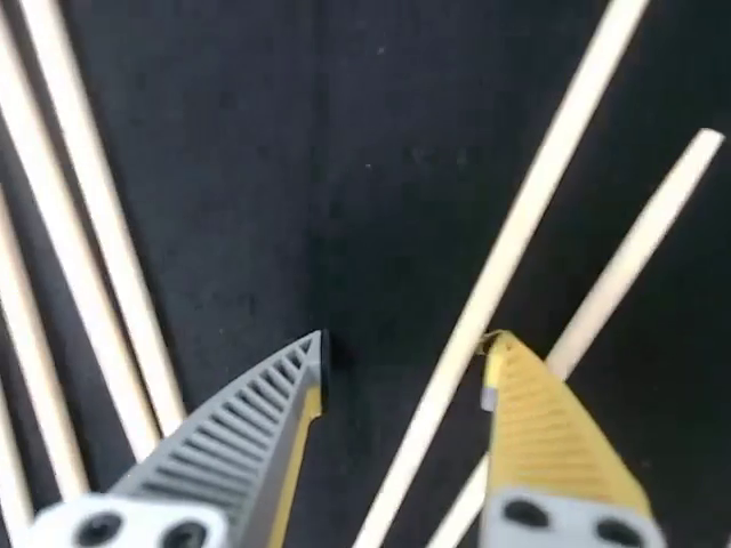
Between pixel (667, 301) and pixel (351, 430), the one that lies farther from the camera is pixel (351, 430).
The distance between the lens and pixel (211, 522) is 7.2 centimetres.
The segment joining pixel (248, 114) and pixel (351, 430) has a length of 8.7 centimetres.
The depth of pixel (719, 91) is 10.8 centimetres.
